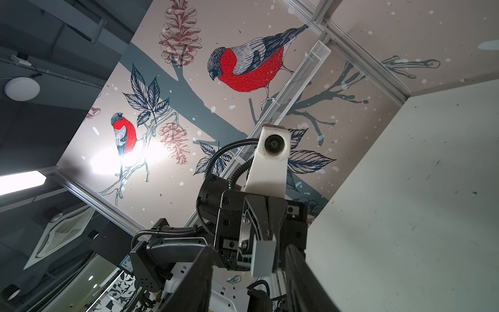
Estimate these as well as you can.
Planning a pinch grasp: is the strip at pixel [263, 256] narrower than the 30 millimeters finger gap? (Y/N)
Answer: Y
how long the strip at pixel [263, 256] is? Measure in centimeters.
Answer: The real-world length of the strip at pixel [263, 256] comes to approximately 2.4 centimeters.
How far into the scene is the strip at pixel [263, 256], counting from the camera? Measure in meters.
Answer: The z-distance from the camera to the strip at pixel [263, 256] is 0.108 meters.
